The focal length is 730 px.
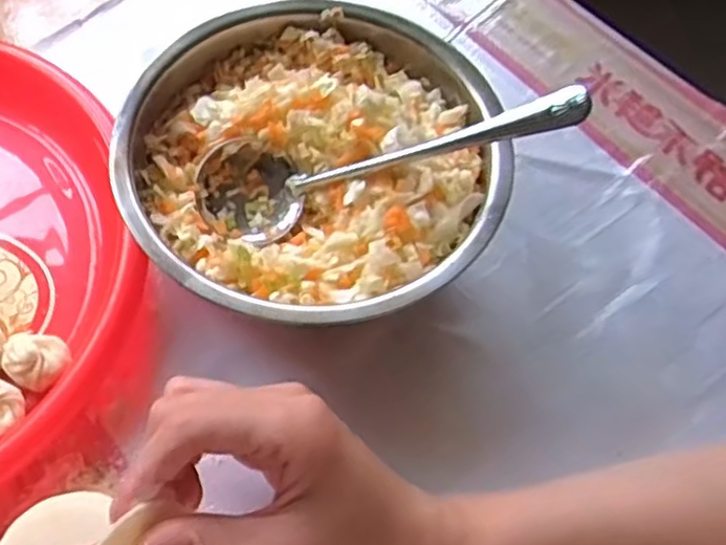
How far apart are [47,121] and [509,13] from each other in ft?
1.01

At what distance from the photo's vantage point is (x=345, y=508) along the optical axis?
0.863ft

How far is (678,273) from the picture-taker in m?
0.42

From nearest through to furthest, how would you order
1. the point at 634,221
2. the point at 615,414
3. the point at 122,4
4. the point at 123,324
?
1. the point at 123,324
2. the point at 615,414
3. the point at 634,221
4. the point at 122,4

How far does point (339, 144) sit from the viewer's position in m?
0.35

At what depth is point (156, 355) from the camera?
0.38 metres

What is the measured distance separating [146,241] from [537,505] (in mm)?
196

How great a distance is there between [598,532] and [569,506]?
1.3 centimetres

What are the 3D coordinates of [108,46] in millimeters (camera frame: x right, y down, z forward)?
(-170, -151, 465)

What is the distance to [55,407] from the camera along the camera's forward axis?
0.32m

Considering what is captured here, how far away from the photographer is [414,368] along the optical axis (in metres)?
0.38

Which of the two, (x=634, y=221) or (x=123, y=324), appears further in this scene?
(x=634, y=221)

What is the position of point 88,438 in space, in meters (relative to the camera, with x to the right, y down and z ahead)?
(-0.135, 0.082, 0.342)

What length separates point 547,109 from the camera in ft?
1.04

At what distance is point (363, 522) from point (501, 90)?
0.32m

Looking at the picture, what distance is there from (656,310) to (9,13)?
1.446ft

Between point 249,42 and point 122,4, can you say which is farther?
point 122,4

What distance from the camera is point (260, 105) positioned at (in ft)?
1.20

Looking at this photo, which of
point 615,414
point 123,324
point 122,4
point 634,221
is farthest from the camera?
point 122,4

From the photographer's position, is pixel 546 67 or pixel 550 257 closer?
pixel 550 257

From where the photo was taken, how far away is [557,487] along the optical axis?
31.6 cm

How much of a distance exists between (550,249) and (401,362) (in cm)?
10.5

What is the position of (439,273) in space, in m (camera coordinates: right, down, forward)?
(0.031, 0.000, 0.321)
